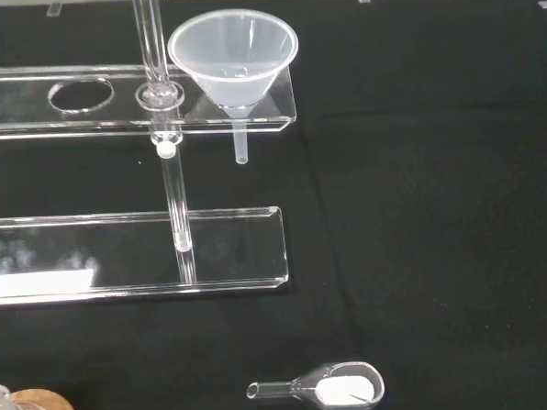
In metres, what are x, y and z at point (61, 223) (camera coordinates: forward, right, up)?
(0.573, -0.215, -0.019)

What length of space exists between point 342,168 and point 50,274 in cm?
32.7

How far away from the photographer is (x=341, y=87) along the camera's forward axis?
756mm

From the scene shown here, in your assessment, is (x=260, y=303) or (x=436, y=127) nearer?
(x=260, y=303)

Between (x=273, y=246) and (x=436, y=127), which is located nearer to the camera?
(x=273, y=246)

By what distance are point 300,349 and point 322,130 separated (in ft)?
1.00

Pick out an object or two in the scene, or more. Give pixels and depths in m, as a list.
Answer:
- scoop (331, 386): 0.450 m
- funnel (233, 60): 0.427 m

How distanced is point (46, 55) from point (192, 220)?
39.1 cm

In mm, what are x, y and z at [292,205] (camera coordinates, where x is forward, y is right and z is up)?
(598, 20, -1)

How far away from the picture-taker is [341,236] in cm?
56.9

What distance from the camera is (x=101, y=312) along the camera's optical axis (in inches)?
19.70

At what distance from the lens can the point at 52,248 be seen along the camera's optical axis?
0.55 m

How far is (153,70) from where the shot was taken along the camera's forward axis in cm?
39.9

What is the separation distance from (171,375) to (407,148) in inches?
15.06

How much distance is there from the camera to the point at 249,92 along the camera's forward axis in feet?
1.27

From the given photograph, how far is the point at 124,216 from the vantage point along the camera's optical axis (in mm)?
580

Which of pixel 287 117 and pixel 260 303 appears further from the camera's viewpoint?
pixel 260 303

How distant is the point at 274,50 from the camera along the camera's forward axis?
414 mm
